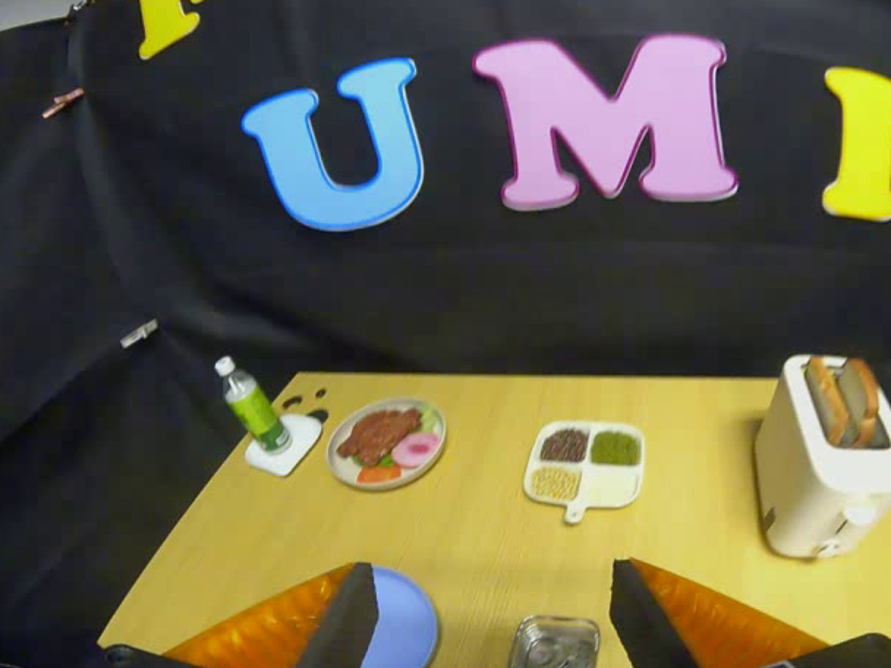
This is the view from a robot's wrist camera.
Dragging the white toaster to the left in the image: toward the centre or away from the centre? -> toward the centre
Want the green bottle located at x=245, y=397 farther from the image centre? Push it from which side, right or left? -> right
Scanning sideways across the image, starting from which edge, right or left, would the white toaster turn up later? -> left
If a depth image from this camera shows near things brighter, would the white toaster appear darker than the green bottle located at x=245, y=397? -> no
